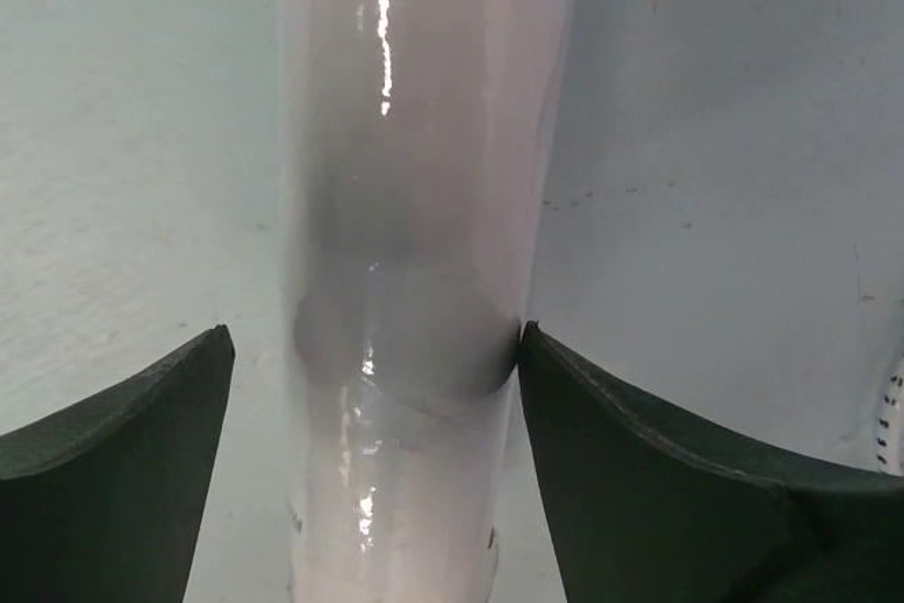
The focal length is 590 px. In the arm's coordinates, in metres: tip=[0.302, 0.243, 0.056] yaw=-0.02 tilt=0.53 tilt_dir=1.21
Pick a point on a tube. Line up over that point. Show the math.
Tube: pixel (423, 28)
Spot straight below the gripper: (372, 341)
Offset right in the picture ~ 0.008 m
Offset up in the picture ~ 0.073 m
Picture right, in the arm's axes = (cos(yaw), sin(yaw)) = (cos(-0.02), sin(-0.02)) = (1.000, -0.020)
Picture up, in the arm's axes = (-sin(yaw), cos(yaw)) = (0.020, 1.000)
Move = offset right * picture right + offset up * picture up = 0.008 * (1.000, -0.020) + 0.073 * (0.020, 1.000) = (0.009, 0.073) m
Target = tip + move = (0.302, 0.243) + (0.009, 0.073) = (0.311, 0.316) m
Length of the move = sqrt(0.009**2 + 0.073**2) = 0.074 m
Lined up already (within 0.02 m)? 0.074 >= 0.02, so no
